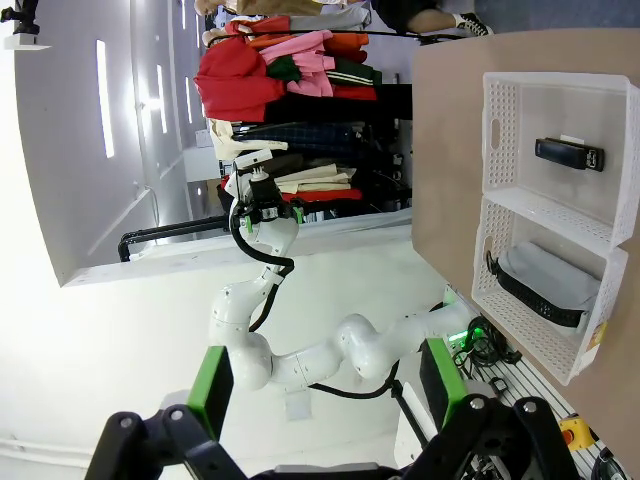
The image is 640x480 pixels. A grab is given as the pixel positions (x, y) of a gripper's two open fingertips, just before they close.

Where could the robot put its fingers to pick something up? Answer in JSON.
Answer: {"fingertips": [[568, 170], [570, 136]]}

